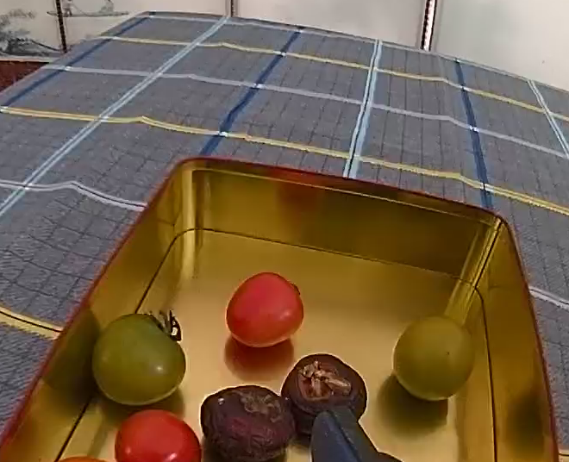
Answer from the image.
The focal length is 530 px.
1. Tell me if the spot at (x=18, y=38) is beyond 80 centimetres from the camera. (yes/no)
Yes.
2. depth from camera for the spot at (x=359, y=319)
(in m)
Around 0.261 metres.
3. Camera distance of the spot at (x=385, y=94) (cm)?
Around 50.2 centimetres.
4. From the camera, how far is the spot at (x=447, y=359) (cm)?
Around 20.8 centimetres.
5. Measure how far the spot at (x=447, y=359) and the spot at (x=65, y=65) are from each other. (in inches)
Around 18.9 inches.
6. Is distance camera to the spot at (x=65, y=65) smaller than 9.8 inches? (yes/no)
No.
